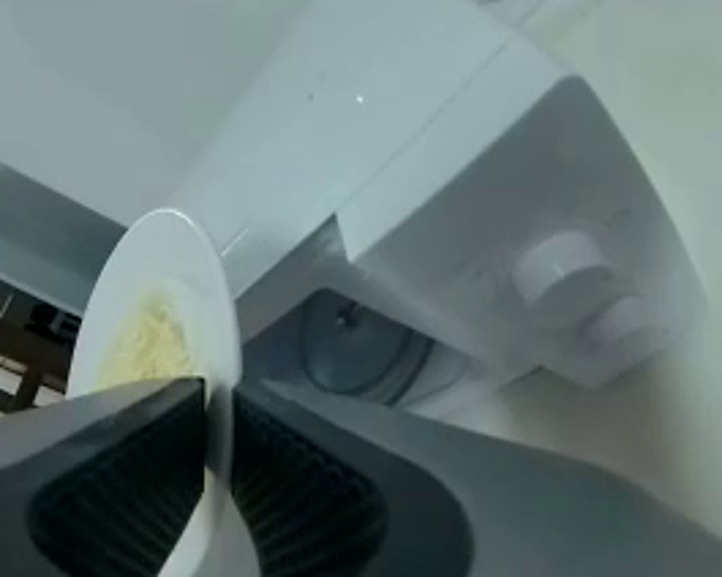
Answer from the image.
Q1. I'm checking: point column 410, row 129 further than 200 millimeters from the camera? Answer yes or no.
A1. no

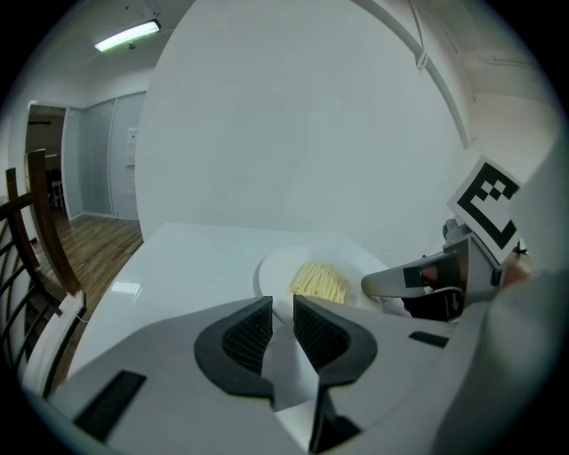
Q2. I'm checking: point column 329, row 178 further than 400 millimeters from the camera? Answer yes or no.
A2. no

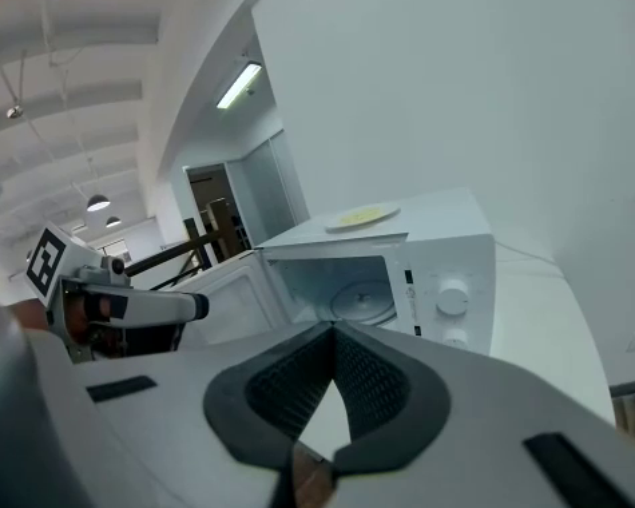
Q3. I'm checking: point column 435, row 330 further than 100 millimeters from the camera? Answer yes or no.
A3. yes

